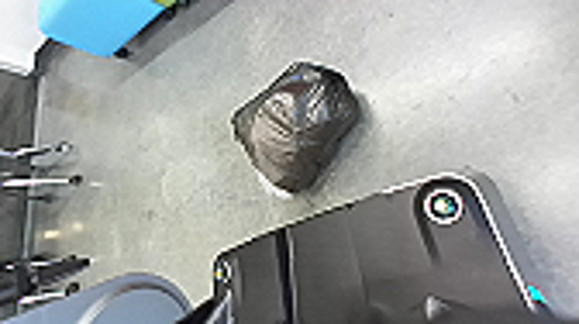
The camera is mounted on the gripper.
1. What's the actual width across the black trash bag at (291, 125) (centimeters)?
I'd estimate 33.6 centimeters.
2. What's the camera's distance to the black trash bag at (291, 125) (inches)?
31.6 inches, roughly.
